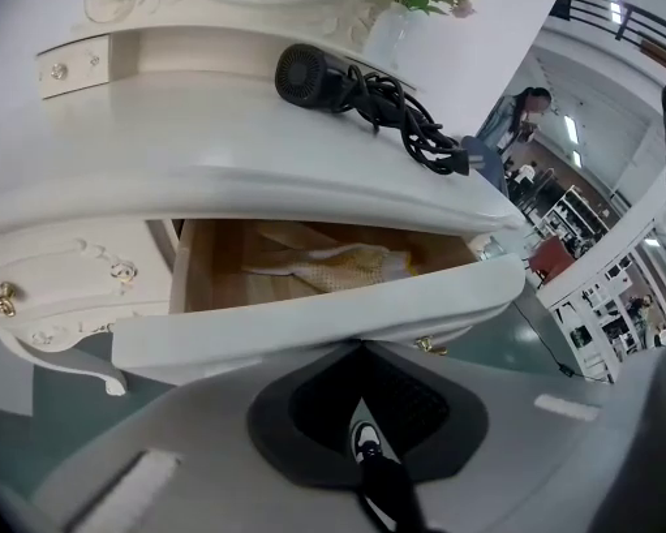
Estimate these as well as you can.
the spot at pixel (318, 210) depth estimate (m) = 0.106
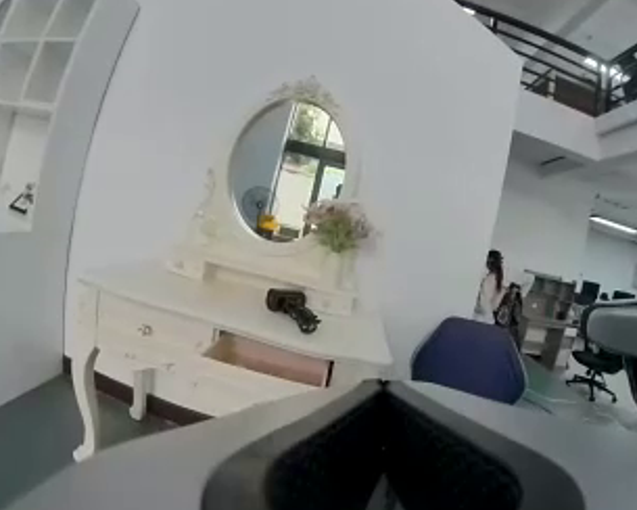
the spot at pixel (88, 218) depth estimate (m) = 1.317
